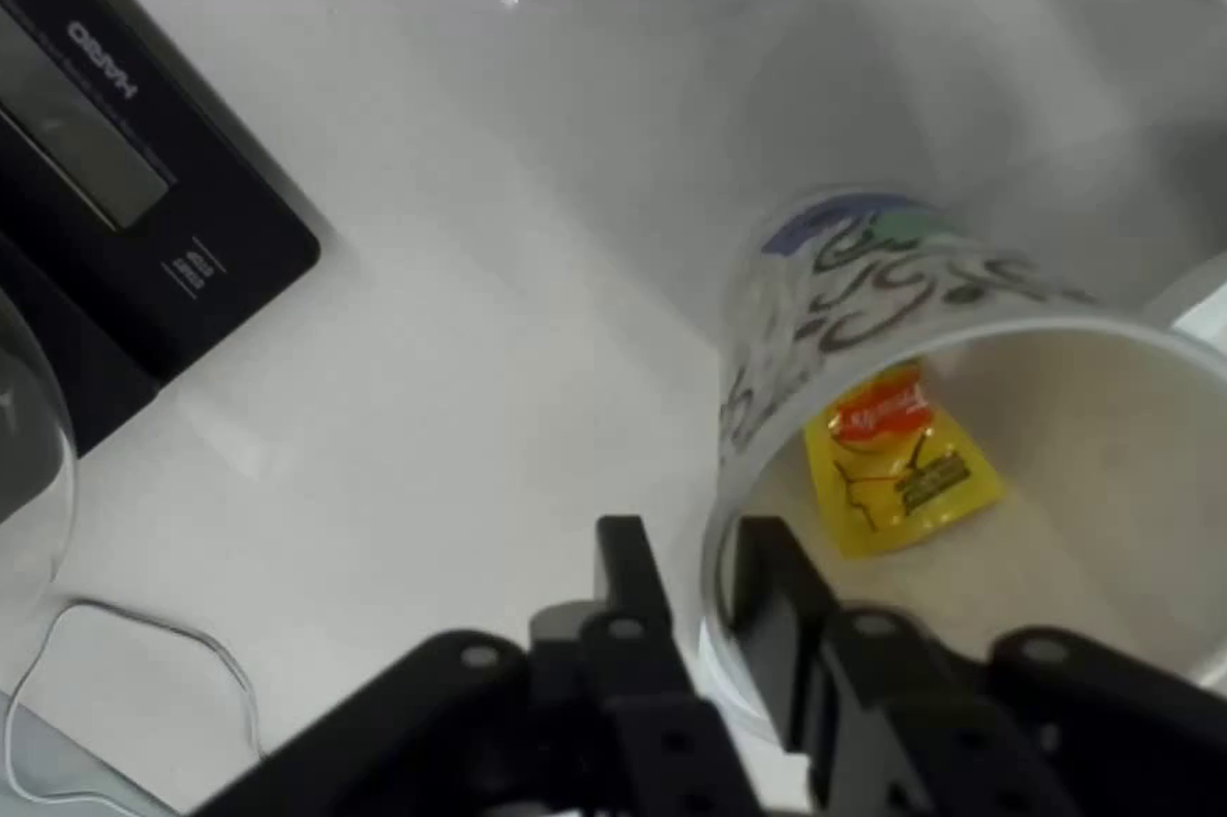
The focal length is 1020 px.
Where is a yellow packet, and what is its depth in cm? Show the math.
Position in the image: (902, 470)
Edges: (817, 504), (959, 426)
Size in the image = √((959 − 817)² + (504 − 426)²) = 162 px
Physical size ≈ 3.3 cm
Distance from the camera = focal length × physical size / size in the image = 1020 × 3.3 / 162 = 20.8 cm
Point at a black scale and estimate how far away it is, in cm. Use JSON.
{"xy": [169, 226], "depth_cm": 23.1}
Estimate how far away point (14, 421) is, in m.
0.229
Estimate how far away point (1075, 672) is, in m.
0.115
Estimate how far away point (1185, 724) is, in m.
0.106
